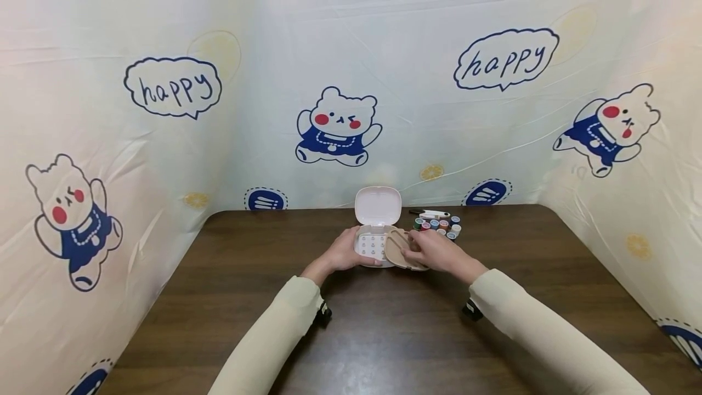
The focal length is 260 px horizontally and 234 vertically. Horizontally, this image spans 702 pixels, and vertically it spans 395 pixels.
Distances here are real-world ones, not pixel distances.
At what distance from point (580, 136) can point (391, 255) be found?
561mm

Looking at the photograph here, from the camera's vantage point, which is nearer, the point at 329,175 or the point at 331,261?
the point at 331,261

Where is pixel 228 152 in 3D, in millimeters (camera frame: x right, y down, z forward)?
(-314, -117, 612)

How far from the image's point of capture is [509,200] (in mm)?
770

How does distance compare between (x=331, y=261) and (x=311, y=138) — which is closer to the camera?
(x=331, y=261)

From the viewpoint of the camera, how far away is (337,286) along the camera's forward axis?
1.858 feet

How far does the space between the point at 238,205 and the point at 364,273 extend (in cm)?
44.0

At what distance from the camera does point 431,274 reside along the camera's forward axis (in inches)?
23.30

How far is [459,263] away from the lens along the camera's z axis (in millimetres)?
473

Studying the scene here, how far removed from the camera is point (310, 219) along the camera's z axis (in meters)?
0.749

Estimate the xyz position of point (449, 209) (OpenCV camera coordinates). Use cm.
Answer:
(27.5, 4.5, 80.2)

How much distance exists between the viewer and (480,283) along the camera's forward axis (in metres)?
0.428

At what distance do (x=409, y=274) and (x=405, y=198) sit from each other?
0.238m

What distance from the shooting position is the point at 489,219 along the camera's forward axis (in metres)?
0.760

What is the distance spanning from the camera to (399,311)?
1.708 ft

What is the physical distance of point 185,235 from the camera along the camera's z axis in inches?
27.48

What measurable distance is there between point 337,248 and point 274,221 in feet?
1.029

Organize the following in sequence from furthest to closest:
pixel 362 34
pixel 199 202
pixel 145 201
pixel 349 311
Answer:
1. pixel 199 202
2. pixel 145 201
3. pixel 349 311
4. pixel 362 34

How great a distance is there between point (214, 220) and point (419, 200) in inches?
24.24

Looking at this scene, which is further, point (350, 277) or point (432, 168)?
point (432, 168)

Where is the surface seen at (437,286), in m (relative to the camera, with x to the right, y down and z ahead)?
(0.171, 0.219, 0.569)

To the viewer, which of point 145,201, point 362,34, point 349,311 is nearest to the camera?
point 362,34

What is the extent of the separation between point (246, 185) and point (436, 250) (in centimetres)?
53.4
